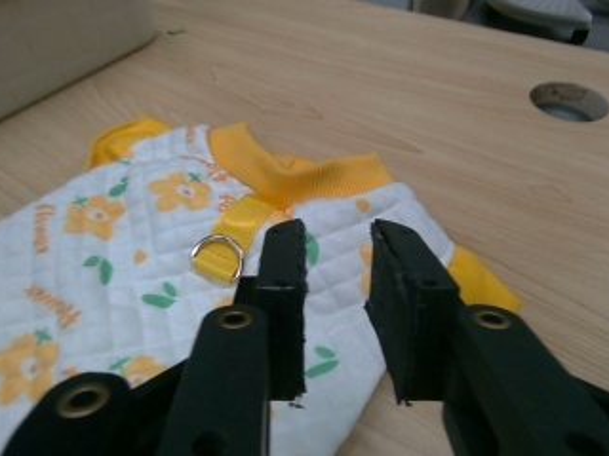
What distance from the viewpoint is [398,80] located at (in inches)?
12.05

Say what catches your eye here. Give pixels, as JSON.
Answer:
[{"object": "metal d-ring", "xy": [217, 257]}]

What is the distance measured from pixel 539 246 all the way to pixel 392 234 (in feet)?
0.46

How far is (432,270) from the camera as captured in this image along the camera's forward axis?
0.08 m

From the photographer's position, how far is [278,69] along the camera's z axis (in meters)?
0.33

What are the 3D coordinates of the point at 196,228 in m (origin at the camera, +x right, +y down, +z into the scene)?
(-0.050, 0.000, 0.192)

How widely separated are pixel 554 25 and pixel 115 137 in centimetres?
169.9

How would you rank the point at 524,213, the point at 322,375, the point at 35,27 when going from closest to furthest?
the point at 322,375, the point at 524,213, the point at 35,27

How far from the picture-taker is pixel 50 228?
184 mm

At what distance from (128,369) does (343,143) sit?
0.17 meters

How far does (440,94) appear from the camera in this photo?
0.29m

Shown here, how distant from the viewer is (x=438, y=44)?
342 mm

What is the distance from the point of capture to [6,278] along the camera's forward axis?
0.17 m

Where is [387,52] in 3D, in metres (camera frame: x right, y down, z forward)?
(0.067, -0.143, 0.336)

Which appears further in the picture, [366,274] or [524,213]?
[524,213]

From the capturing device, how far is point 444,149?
0.828 ft

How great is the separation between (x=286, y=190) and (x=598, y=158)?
186 millimetres

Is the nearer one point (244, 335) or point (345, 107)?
point (244, 335)
